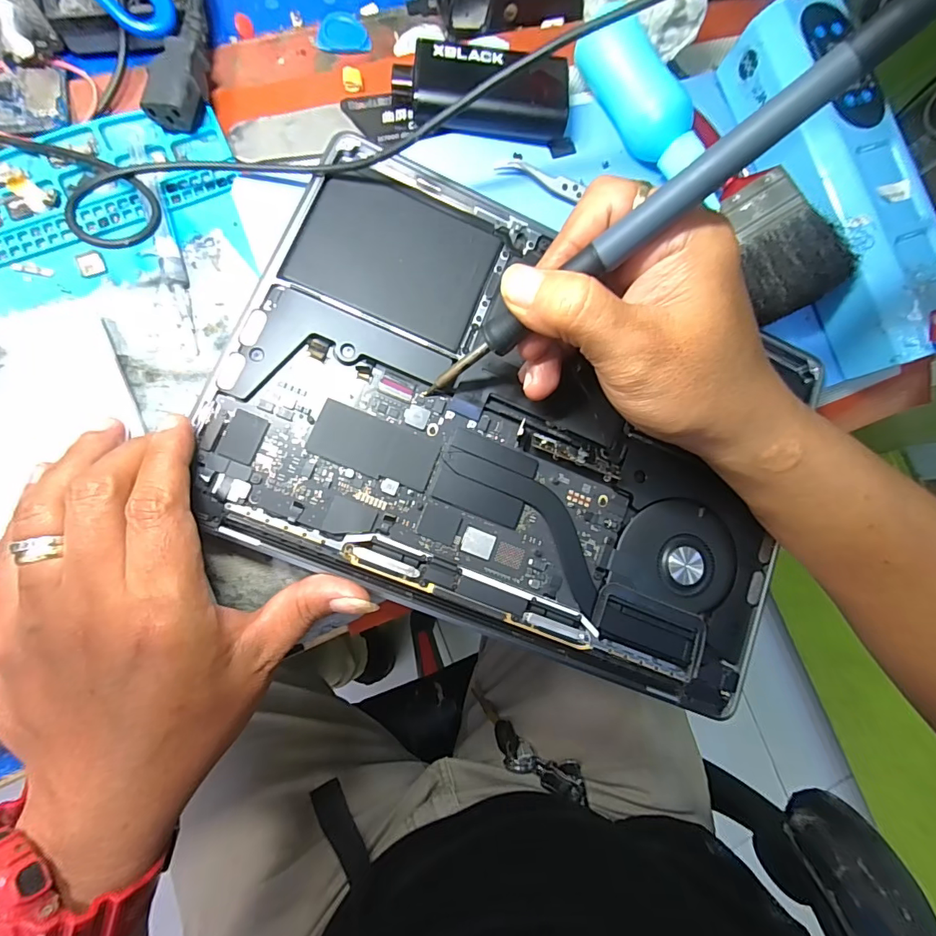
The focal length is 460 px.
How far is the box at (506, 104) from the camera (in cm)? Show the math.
Endpoints: (412, 81), (569, 104)
Actual span: about 8.8 cm
Apparent span = sqrt((569 - 412)^2 + (104 - 81)^2) = 159 px
Depth = focal length * actual span / apparent span = 460 * 8.8 / 159 = 25.5 cm
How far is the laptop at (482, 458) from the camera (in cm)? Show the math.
Endpoints: (208, 379), (772, 577)
Actual span: about 30.1 cm
Apparent span = sqrt((772 - 208)^2 + (577 - 379)^2) = 598 px
Depth = focal length * actual span / apparent span = 460 * 30.1 / 598 = 23.2 cm
